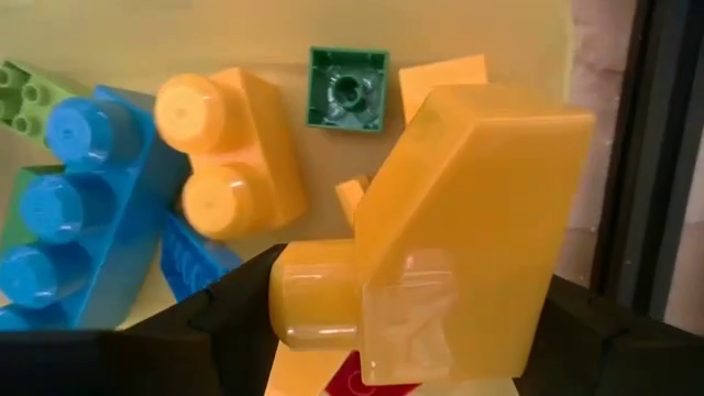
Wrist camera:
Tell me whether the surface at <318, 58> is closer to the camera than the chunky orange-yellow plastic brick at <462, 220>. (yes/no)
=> no
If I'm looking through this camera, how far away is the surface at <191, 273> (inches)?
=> The surface at <191, 273> sits about 6.0 in away.
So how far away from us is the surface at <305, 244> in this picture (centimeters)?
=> Around 8.8 cm.
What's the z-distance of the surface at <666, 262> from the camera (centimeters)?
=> Maybe 13.9 cm.
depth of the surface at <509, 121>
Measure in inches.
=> The camera is 2.2 in from the surface at <509, 121>.
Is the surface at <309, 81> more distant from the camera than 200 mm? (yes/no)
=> no
